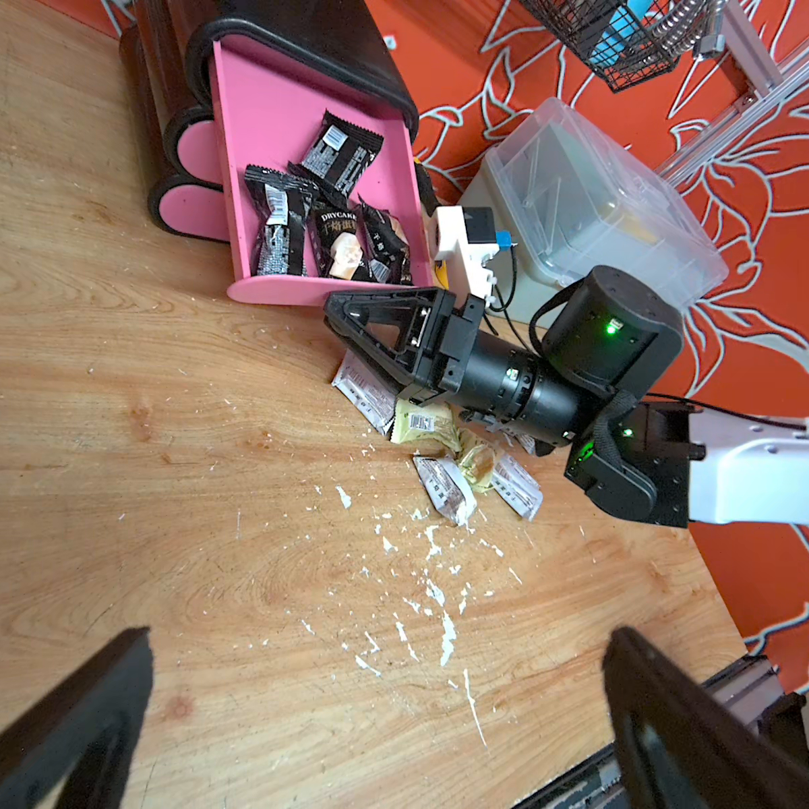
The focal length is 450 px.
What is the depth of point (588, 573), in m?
0.513
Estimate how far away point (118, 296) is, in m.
0.345
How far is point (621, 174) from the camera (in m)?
0.567
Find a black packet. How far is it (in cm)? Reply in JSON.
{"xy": [282, 195], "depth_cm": 31.2}
